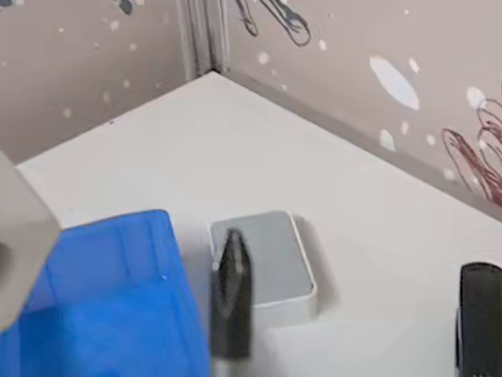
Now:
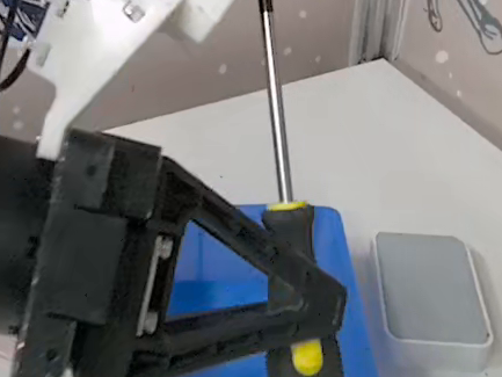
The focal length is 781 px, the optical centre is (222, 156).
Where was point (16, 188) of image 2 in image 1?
moved
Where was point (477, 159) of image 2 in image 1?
[301, 140]
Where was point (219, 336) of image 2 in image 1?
moved
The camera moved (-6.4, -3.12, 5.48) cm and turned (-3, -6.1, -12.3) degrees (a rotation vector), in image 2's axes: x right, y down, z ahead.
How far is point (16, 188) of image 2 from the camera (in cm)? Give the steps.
Match in image 1: it moved, so can't triangulate
Depth by eye: about 22.6 cm
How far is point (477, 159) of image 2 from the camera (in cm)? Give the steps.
Match in image 1: (301, 140)
Lens distortion: small
With the camera's turn undone = (301, 140) rotated by (3, 6.1, 12.3) degrees = (392, 125)
Disparity in x = 392 - 477 = -85 px
Pixels from centre = 392 - 222 = 170 px
Depth = (focal length * move right - pixels from centre * move ahead) / disparity = (781 * (-6.4) - 170 * 5.48) / (-85) = (-4998.4 - 931.6) / (-85) = -5930 / (-85) = 69.8 cm
